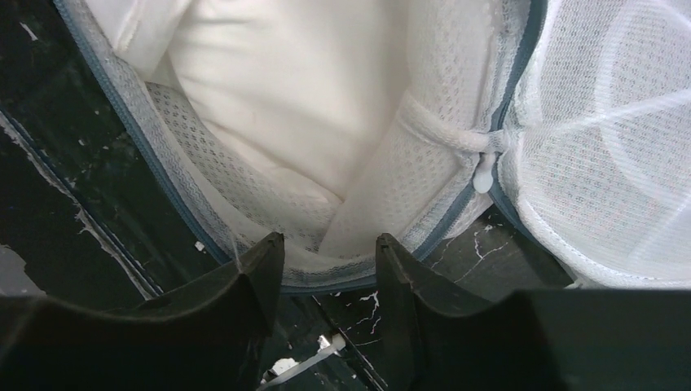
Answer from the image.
further back: the spot at pixel <196, 206> or the spot at pixel <87, 279>:
the spot at pixel <87, 279>
the spot at pixel <127, 321> range from camera:
1.7 inches
real distance the spot at pixel <196, 206> to the spot at pixel <87, 279>:
4.5 inches
deeper of the spot at pixel <448, 29> and the spot at pixel <261, 371>:
the spot at pixel <261, 371>
the spot at pixel <448, 29>–the spot at pixel <350, 44> distance:
1.9 inches
distance from camera to the spot at pixel <350, 44>:
5.9 inches
the spot at pixel <430, 56> z-depth:
4.7 inches
